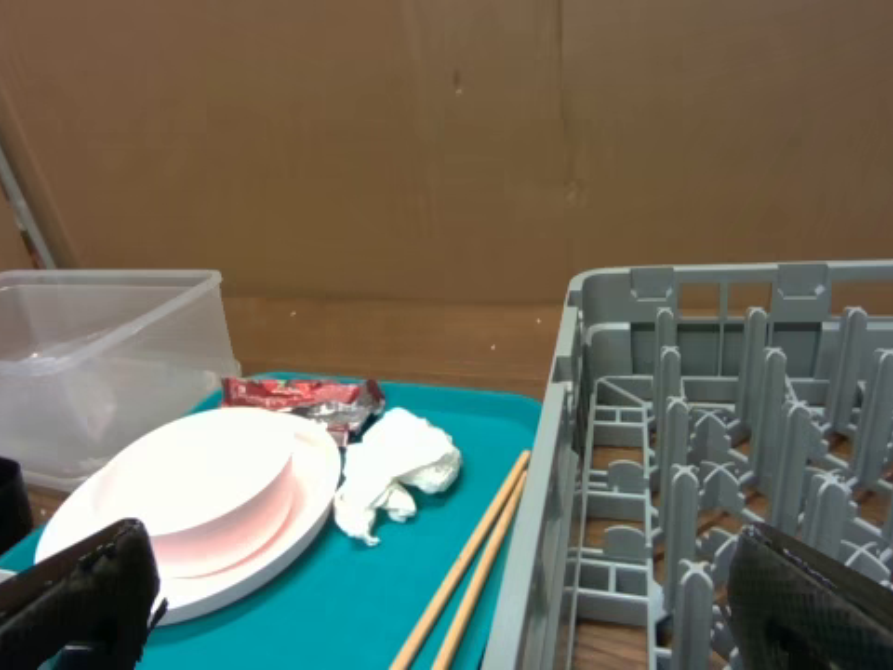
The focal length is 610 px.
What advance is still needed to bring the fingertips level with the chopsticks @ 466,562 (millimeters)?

Looks like 174 mm.

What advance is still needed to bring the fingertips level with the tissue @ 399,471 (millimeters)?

Looks like 223 mm.

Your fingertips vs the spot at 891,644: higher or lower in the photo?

In the photo, the fingertips appear higher than the spot at 891,644.

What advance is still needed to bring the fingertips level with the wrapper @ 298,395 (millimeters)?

Looks like 340 mm.

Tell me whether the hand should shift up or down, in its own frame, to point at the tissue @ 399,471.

For pointing at the tissue @ 399,471, the required vertical shift in the end effector's frame is down.

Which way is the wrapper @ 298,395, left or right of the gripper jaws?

Should be left.

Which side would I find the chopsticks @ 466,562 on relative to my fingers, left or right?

Going by the photo, right.

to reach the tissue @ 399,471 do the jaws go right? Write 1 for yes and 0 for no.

0

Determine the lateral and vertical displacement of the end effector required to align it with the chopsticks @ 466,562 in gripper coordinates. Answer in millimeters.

Go 13 mm to the right and 178 mm down.

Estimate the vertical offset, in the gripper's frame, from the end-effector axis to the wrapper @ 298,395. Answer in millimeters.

The TCP, moving up or down in the tool frame to center on the wrapper @ 298,395, needs to go 171 mm down.

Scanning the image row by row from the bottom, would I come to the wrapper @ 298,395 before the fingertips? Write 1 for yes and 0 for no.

0.

